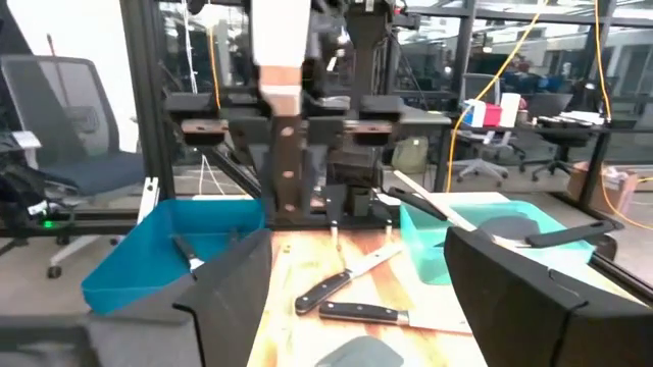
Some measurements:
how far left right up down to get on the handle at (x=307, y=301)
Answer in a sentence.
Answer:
Relative to where the gripper currently aims, the handle at (x=307, y=301) lies 4.6 cm to the left and 24.3 cm down.
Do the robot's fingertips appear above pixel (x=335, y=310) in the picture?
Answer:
Yes.
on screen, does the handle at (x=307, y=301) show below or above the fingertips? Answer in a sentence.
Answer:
In the camera image, the handle at (x=307, y=301) is below the fingertips.
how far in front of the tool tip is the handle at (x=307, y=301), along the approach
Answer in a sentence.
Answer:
Along where the gripper points, the separation between its tips and the handle at (x=307, y=301) is 25.5 cm.
